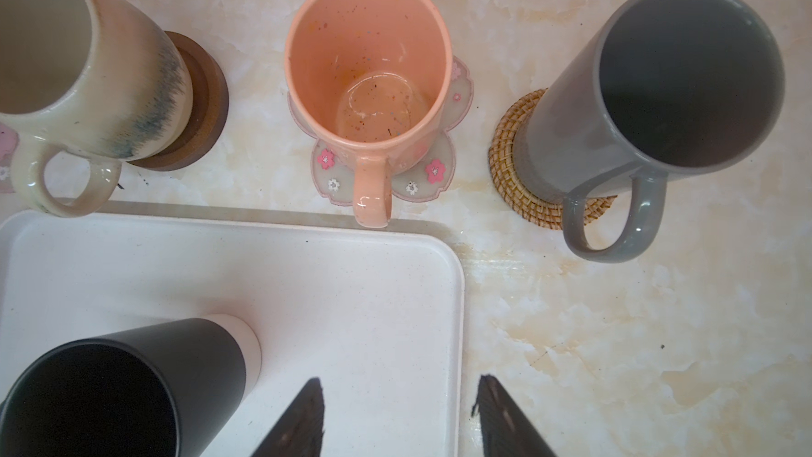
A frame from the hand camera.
Input: Do you know how far the fingertips are from the grey tall cup near (x=662, y=104)? Report lengths in mm.
Output: 216 mm
Input: The gripper needs to line up with the rattan coaster near (x=543, y=213); what side-to-side move does that take? Report lengths in mm.
Output: Right by 117 mm
Input: image from the wrist: is it up or down to get on the brown wooden coaster near (x=199, y=137)
Output: Up
Input: Project the fingertip-to-rattan coaster near (x=543, y=213) vector onto the approach axis: how long is it? Report lengths in mm.
Output: 157 mm
Input: What is the projected distance from the fingertips to the brown wooden coaster near (x=199, y=137) along the approach direction? Report lengths in mm.
Output: 191 mm
